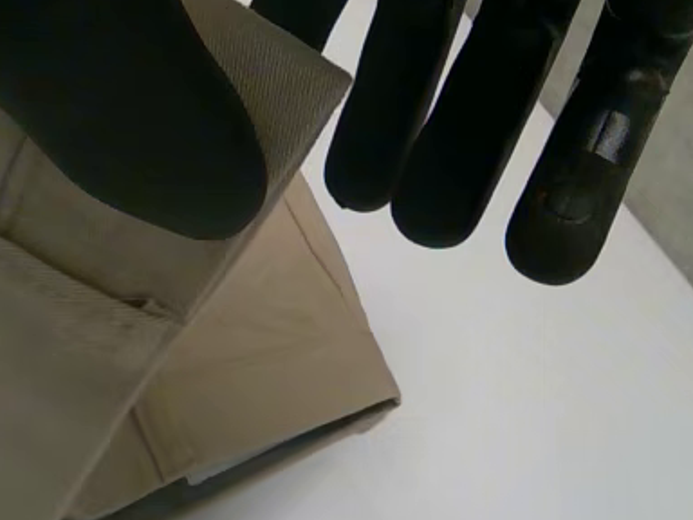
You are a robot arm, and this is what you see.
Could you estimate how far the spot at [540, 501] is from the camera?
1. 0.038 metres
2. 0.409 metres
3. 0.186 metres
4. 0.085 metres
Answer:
2
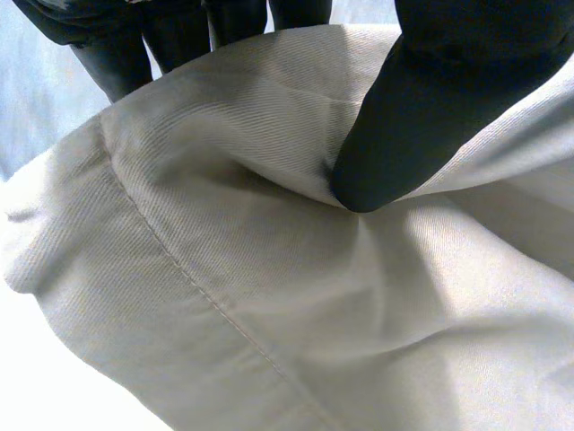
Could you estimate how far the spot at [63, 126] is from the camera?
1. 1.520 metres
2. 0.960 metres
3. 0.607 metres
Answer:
3
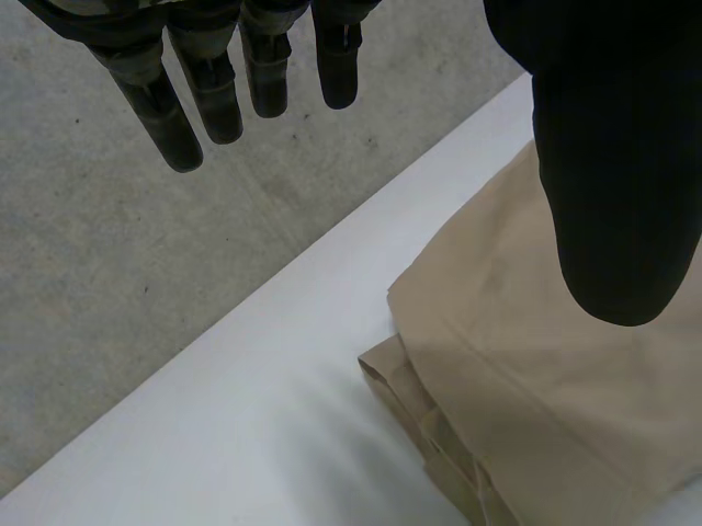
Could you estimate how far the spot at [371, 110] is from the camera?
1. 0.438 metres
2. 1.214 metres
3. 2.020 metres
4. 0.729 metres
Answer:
4
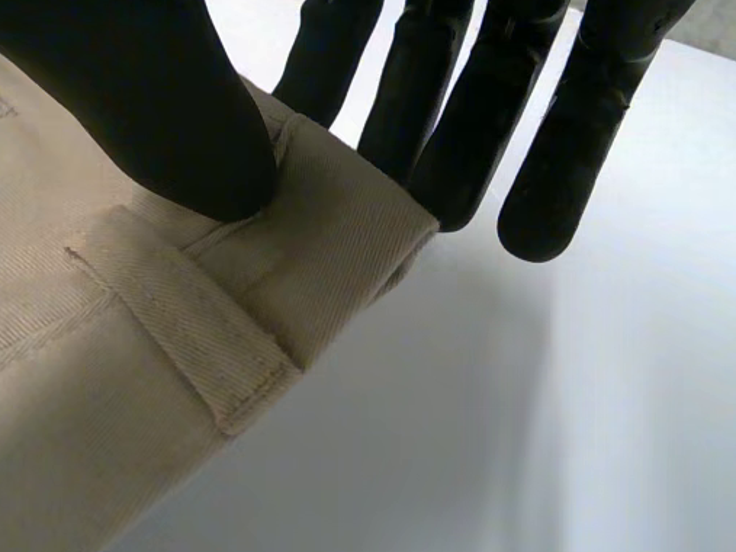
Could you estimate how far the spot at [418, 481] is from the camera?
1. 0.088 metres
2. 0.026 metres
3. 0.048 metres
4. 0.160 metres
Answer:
4
